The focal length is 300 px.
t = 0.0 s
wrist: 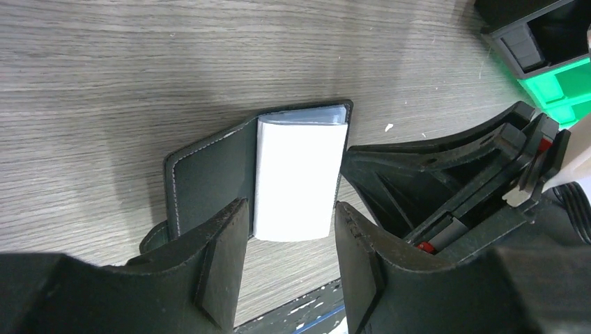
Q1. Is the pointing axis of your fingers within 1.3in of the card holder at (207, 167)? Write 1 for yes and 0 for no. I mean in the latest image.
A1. 0

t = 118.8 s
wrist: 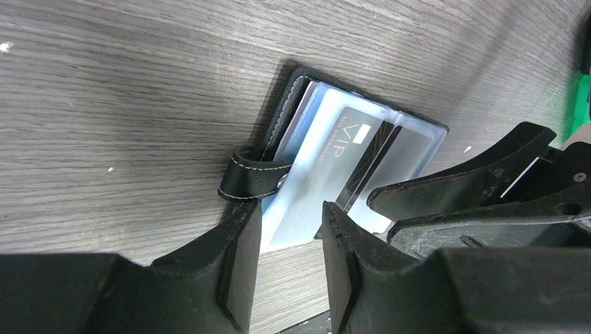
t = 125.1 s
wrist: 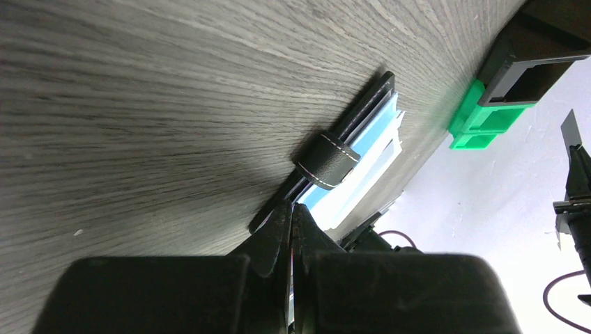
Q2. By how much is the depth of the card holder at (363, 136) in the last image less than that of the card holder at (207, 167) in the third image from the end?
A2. 1.5in

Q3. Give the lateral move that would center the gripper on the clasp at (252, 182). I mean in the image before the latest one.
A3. 0.6in left

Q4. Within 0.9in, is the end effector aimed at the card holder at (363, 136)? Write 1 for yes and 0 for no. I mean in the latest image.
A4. 0

